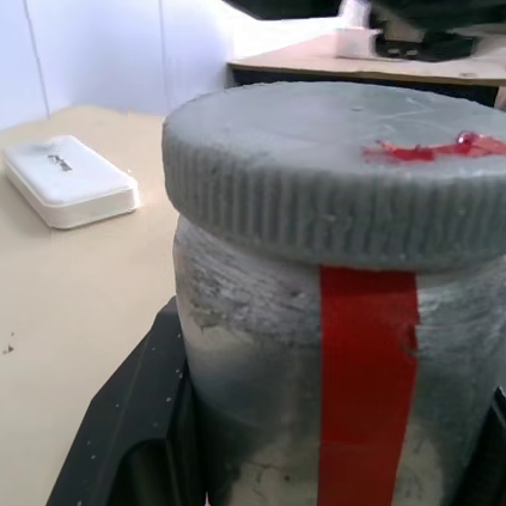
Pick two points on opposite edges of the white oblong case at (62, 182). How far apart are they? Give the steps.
Physical span ≈ 9.6 cm
Edge pixels: (19, 191), (121, 170)
Span in pixels = √((121 − 19)² + (191 − 170)²) = 104 px
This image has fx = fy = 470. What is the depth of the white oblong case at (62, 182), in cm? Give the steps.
Depth = focal length × physical span ÷ span in pixels = 470 × 9.6 ÷ 104 = 43.4 cm
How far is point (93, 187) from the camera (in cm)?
43.2
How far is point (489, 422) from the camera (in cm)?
6.2
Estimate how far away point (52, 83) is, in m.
0.733
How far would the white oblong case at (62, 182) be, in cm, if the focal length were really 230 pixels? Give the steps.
Depth = focal length × physical span ÷ span in pixels = 230 × 9.6 ÷ 104 = 21.2 cm
